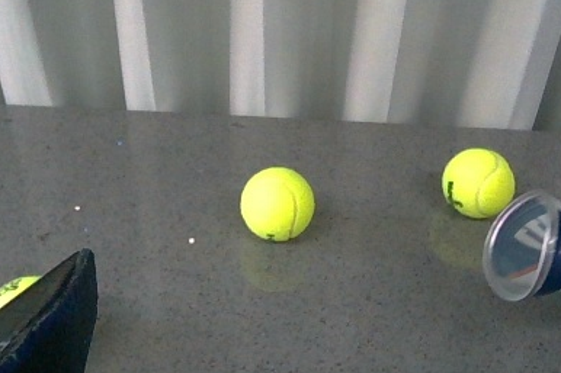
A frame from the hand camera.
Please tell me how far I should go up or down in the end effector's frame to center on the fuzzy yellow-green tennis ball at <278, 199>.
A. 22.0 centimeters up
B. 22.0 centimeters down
B.
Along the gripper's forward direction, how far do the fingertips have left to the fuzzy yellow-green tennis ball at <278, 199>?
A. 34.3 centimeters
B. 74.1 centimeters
A.
